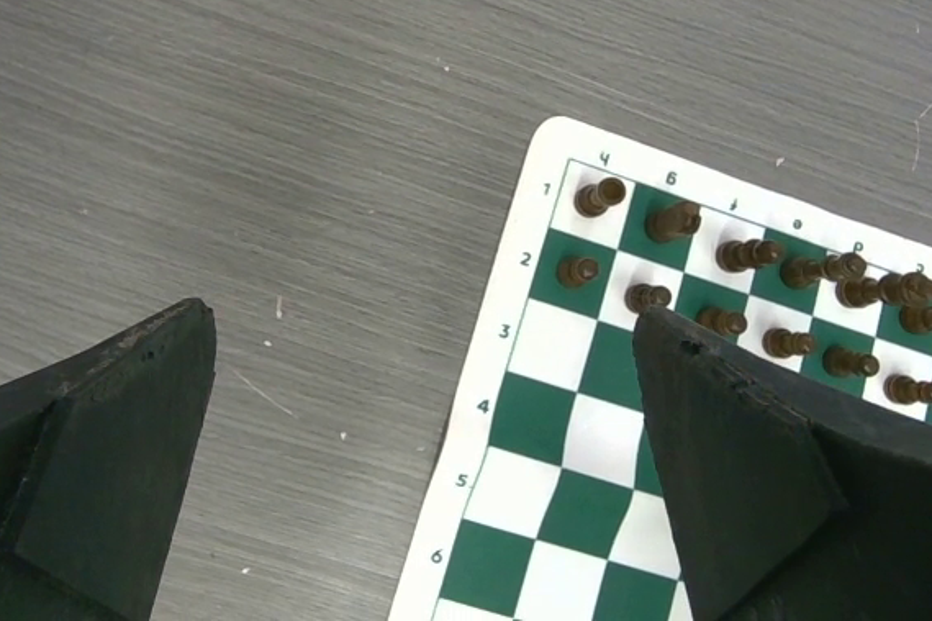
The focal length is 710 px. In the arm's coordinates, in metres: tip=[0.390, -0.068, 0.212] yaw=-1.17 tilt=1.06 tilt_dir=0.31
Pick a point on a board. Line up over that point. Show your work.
Board: at (542, 546)
Where the gripper would land: (365, 342)
Error right in the image ≈ 0.085 m
Error up in the image ≈ -0.096 m
Image right, in the arm's axes = (cos(yaw), sin(yaw)) = (cos(-1.17), sin(-1.17)) = (0.390, -0.921)
Image up, in the arm's axes = (-sin(yaw), cos(yaw)) = (0.921, 0.390)
Move = error right * image right + error up * image up = 0.085 * (0.390, -0.921) + (-0.096) * (0.921, 0.390) = (-0.055, -0.116) m
Target = tip + move = (0.390, -0.068) + (-0.055, -0.116) = (0.335, -0.184) m
Distance to move = sqrt((-0.055)^2 + (-0.116)^2) = 0.128 m
Lined up before the move (within 0.02 m)? 0.128 >= 0.02, so no
